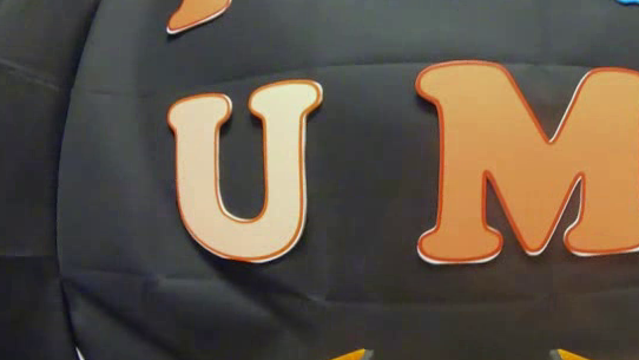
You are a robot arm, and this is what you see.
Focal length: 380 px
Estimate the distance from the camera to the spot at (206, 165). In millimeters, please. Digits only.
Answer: 634
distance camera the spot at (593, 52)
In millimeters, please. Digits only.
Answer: 428
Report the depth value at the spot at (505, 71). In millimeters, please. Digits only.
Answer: 472
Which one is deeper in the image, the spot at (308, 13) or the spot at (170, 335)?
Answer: spot at (170, 335)
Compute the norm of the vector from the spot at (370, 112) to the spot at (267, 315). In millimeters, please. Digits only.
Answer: 430
